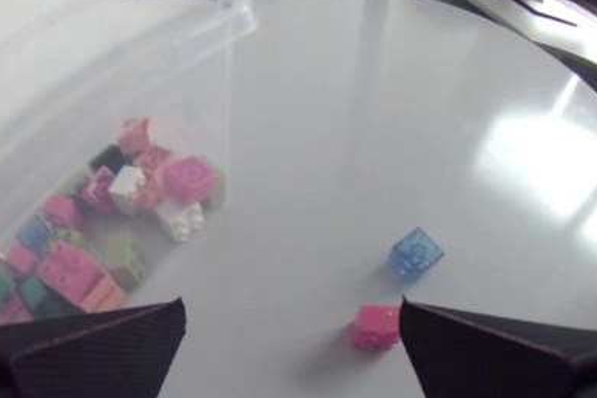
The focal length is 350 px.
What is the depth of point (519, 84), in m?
0.49
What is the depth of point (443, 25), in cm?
61.2
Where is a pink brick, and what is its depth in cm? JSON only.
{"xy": [375, 321], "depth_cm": 21.9}
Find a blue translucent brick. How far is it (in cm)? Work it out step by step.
Position in the image: (414, 255)
Opposite edges: (401, 239), (426, 269)
Apparent span = √((426 - 401)² + (269 - 239)²) = 39 px
Physical span ≈ 3.1 cm
Depth = focal length · physical span / apparent span = 350 · 3.1 / 39 = 27.8 cm
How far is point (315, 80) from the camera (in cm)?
43.7
